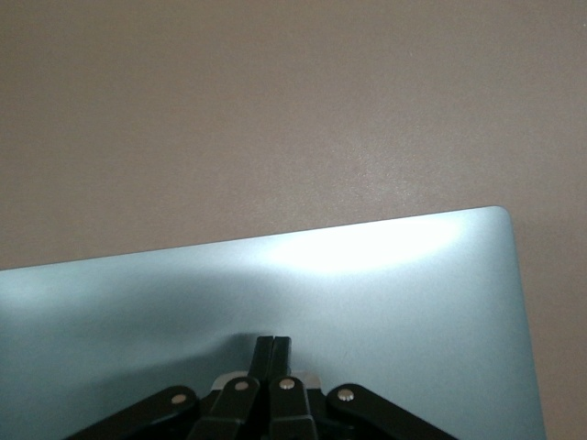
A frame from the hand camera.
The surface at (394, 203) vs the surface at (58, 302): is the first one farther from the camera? yes
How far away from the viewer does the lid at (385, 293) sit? 8.0 inches
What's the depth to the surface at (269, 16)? 8.3 inches
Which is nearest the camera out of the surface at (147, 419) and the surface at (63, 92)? the surface at (147, 419)
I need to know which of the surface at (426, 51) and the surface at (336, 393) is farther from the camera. the surface at (426, 51)
